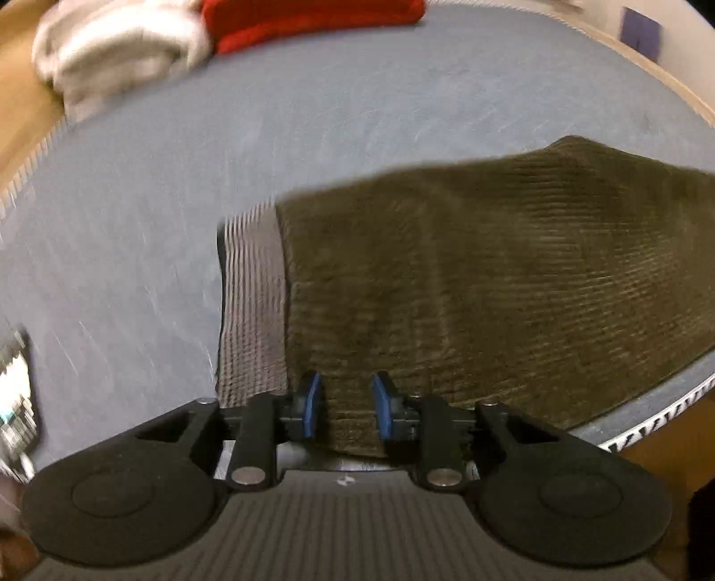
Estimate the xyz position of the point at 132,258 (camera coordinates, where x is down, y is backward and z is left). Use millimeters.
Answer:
(-45, -321, 248)

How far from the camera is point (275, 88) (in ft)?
1.733

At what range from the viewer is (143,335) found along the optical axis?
26.2 centimetres

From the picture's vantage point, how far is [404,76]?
1.655ft

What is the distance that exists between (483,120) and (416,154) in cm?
14.9

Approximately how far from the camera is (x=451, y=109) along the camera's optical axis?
419 mm

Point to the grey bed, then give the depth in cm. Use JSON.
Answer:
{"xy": [179, 179], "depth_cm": 39.4}

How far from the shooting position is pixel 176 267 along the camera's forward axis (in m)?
0.303

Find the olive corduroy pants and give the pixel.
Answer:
(491, 278)

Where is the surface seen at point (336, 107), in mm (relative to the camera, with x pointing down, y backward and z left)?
(-290, -447, 18)

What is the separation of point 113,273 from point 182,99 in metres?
0.522

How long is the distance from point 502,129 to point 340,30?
637 millimetres

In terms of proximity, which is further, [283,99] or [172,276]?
[283,99]

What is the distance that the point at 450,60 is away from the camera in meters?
0.552

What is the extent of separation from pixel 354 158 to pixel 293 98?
0.241 m

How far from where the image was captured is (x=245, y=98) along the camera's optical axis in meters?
0.523

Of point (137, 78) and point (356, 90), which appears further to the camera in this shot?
point (137, 78)

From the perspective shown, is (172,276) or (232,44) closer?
(172,276)

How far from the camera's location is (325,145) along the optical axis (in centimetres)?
38.5
